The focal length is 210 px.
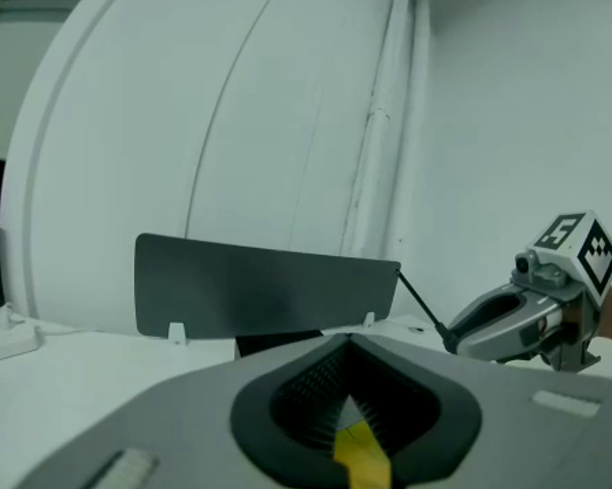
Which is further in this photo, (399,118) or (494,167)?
(399,118)

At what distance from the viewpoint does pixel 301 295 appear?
0.569 m

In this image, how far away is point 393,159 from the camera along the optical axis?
79.4 cm

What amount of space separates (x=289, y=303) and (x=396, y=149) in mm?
757

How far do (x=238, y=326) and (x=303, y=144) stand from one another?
56.2 cm

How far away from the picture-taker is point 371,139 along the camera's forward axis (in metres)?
0.647

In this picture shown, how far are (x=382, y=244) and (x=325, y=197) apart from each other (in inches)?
13.06

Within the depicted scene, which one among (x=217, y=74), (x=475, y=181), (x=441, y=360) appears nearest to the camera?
(x=441, y=360)

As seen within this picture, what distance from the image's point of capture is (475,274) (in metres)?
0.632

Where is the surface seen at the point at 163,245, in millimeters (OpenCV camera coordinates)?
(-298, 6, 405)

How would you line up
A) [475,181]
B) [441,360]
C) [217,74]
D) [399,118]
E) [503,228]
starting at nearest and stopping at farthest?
[441,360], [217,74], [503,228], [475,181], [399,118]

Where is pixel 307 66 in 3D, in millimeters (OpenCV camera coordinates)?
(-21, -604, 571)

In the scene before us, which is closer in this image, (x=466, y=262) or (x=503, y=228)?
(x=503, y=228)

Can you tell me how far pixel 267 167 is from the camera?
1.952 ft

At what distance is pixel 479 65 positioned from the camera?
591 millimetres

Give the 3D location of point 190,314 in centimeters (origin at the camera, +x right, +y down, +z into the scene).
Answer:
(-26.8, 16.0, 45.4)

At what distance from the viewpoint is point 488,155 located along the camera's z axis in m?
0.601

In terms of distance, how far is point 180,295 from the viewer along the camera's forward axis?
437 millimetres

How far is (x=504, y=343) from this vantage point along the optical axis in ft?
0.382

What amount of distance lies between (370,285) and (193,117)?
736 millimetres

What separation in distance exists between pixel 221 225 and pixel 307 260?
0.259 meters

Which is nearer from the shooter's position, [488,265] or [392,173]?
[488,265]

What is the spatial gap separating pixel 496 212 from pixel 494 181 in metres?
0.133
